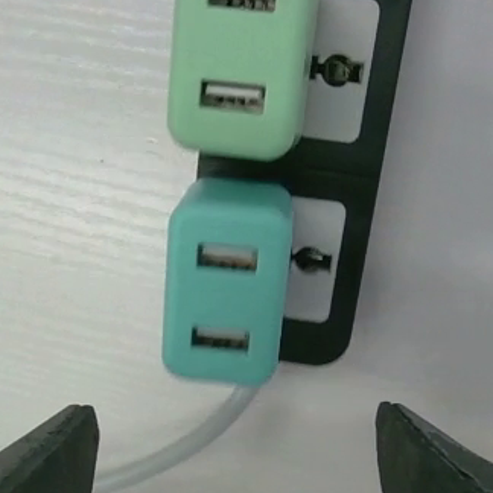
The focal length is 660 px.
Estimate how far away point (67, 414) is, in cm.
13.7
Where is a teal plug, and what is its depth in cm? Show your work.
Pixel: (219, 279)
Edges: (214, 381), (235, 180)
Apparent span = sqrt((235 - 214)**2 + (381 - 180)**2) = 202 px
Actual span ~ 4.5 cm
Depth = focal length * actual span / apparent span = 660 * 4.5 / 202 = 14.7 cm
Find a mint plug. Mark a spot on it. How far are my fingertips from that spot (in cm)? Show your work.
Where the fingertips would meet: pixel (233, 416), depth ~ 15.0 cm
Mint plug: pixel (238, 66), depth ~ 12.1 cm
Ahead = object depth - fingertip depth = 12.1 - 15.0 = -2.9 cm
Right of the fingertips ~ 0.1 cm
Down from the fingertips ~ -6.8 cm
Distance = sqrt(ahead**2 + right**2 + down**2) = sqrt((-2.9)**2 + 0.1**2 + (-6.8)**2) = 7.4 cm
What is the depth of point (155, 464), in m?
0.24
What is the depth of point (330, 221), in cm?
16.8
